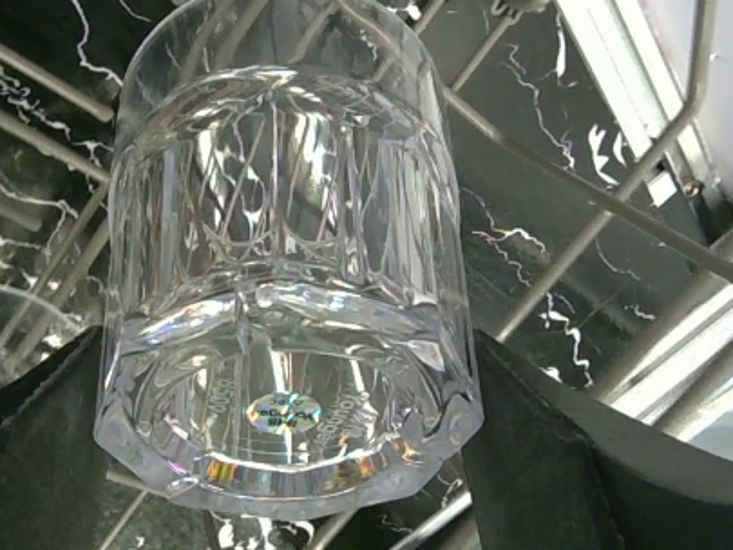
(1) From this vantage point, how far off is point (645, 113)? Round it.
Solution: The depth is 34 cm.
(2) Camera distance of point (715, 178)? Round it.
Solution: The camera is 42 cm from point (715, 178).
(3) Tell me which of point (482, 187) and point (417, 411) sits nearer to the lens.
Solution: Point (417, 411) is closer to the camera.
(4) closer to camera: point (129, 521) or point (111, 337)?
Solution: The nearer one is point (111, 337).
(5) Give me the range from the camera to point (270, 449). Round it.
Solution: Somewhere near 12 cm.
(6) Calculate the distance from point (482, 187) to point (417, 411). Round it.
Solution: Looks like 21 cm.
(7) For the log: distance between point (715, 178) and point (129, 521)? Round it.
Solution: 37 cm or so.
